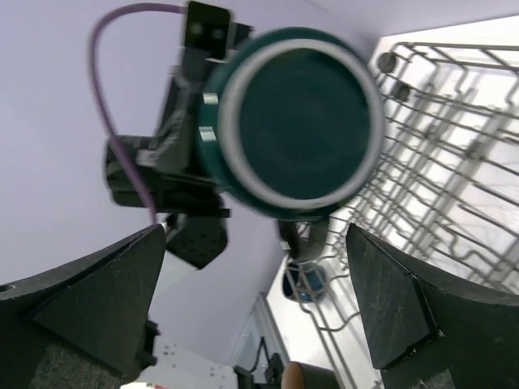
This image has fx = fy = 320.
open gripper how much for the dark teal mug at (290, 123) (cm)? 7.9 centimetres
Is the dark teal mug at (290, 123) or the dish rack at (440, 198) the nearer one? the dark teal mug
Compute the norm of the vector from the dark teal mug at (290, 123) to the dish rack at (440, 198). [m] 0.390 metres
